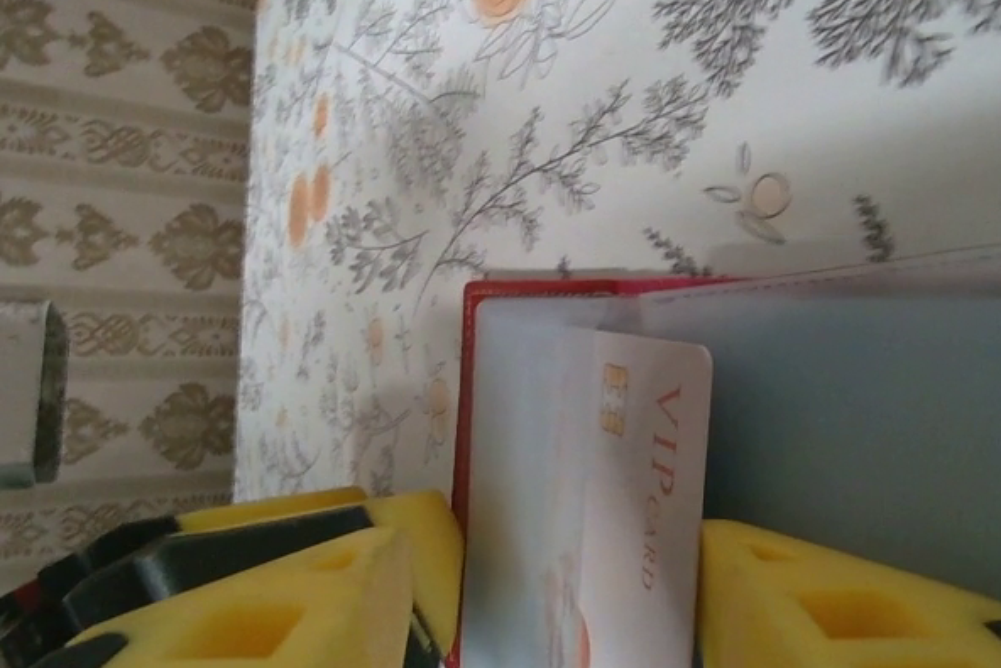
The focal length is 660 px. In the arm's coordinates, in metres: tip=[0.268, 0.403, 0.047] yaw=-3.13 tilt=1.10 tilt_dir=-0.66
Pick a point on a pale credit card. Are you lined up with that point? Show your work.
Pale credit card: pixel (634, 472)
Spot straight below the gripper: (628, 541)
Error right in the picture ~ 0.002 m
Error up in the picture ~ 0.011 m
Picture right, in the arm's axes = (cos(yaw), sin(yaw)) = (cos(-3.13), sin(-3.13)) = (-1.000, -0.012)
Picture up, in the arm's axes = (-sin(yaw), cos(yaw)) = (0.012, -1.000)
Move = error right * picture right + error up * picture up = 0.002 * (-1.000, -0.012) + 0.011 * (0.012, -1.000) = (-0.002, -0.011) m
New position = tip + move = (0.268, 0.403) + (-0.002, -0.011) = (0.266, 0.392) m
Distance to move = sqrt((-0.002)**2 + (-0.011)**2) = 0.011 m
Lined up (within 0.02 m)? 0.011 < 0.02, so yes
